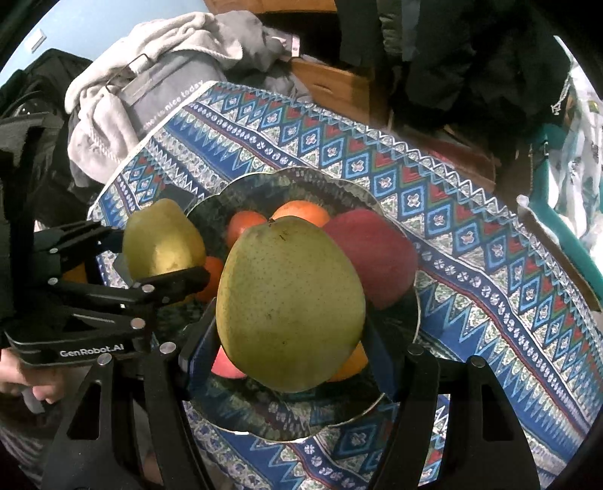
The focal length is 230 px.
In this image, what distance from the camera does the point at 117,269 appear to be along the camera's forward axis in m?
0.271

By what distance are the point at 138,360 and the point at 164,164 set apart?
1.186ft

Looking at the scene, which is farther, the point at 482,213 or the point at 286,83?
the point at 286,83

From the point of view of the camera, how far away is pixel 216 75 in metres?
0.396

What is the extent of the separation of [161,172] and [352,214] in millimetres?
332

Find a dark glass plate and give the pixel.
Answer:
(400, 332)

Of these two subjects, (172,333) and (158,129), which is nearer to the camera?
(172,333)

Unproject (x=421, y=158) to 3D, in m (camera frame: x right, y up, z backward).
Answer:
(0.144, 0.094, -0.217)

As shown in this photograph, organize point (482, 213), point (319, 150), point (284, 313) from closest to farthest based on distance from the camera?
point (284, 313) < point (482, 213) < point (319, 150)

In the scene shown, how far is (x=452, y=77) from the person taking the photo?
0.241 m

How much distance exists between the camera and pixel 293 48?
0.601 meters

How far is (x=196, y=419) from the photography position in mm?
174

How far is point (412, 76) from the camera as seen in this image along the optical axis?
0.287m

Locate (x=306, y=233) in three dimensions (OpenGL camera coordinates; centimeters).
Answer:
(0.6, 0.4, -9.4)

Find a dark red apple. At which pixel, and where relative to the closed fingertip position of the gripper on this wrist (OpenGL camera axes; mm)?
(373, 253), offset (47, 31, -1)

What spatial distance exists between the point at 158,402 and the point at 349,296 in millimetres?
79

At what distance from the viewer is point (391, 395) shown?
62 millimetres

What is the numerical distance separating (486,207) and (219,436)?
36.0cm

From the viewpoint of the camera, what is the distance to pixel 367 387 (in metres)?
0.156
